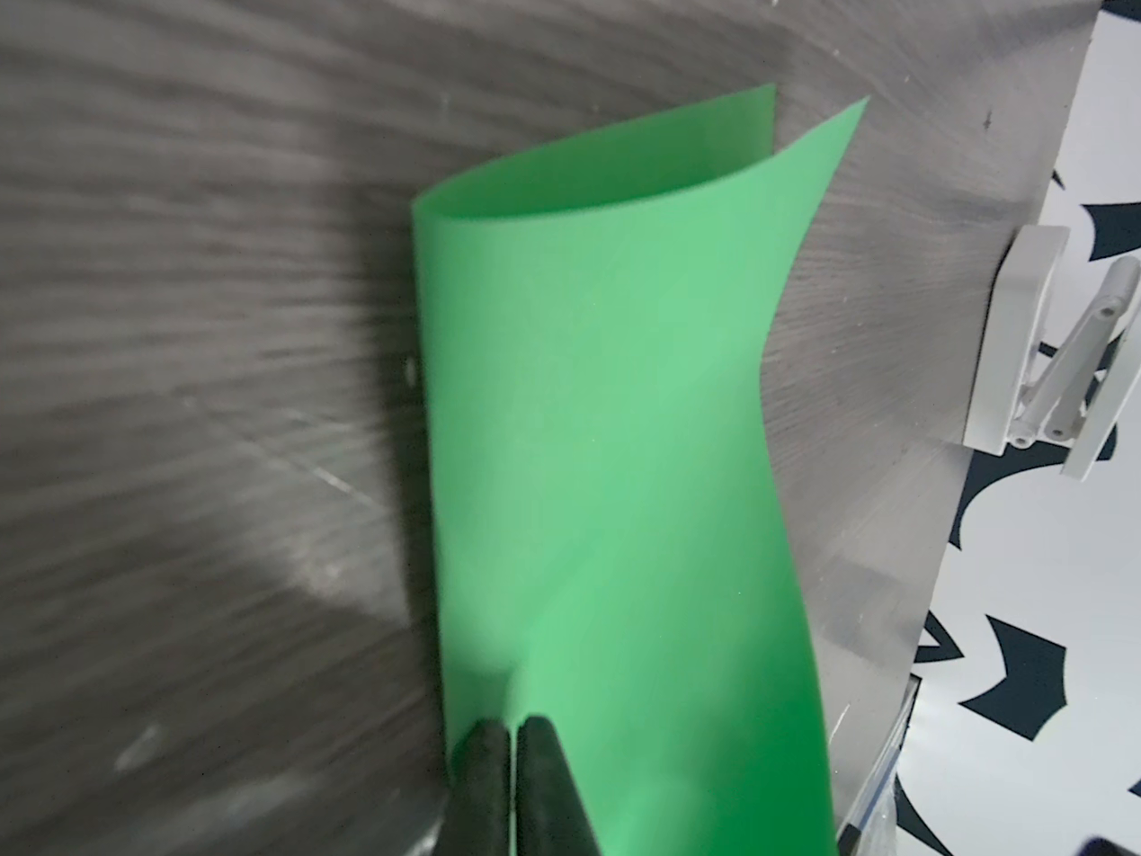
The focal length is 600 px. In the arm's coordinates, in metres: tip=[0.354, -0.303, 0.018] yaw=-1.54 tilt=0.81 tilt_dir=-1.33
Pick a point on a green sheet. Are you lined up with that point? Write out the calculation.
Green sheet: at (567, 564)
Going straight down, the gripper lands at: (482, 746)
Offset right in the picture ~ 0.016 m
Offset up in the picture ~ 0.027 m
Picture right, in the arm's axes = (cos(yaw), sin(yaw)) = (cos(-1.54), sin(-1.54)) = (0.031, -1.000)
Picture up, in the arm's axes = (-sin(yaw), cos(yaw)) = (1.000, 0.031)
Move = offset right * picture right + offset up * picture up = 0.016 * (0.031, -1.000) + 0.027 * (1.000, 0.031) = (0.027, -0.015) m
Target = tip + move = (0.354, -0.303) + (0.027, -0.015) = (0.381, -0.318) m
Length of the move = sqrt(0.027**2 + (-0.015)**2) = 0.031 m
Lined up (within 0.02 m)? 0.031 >= 0.02, so no
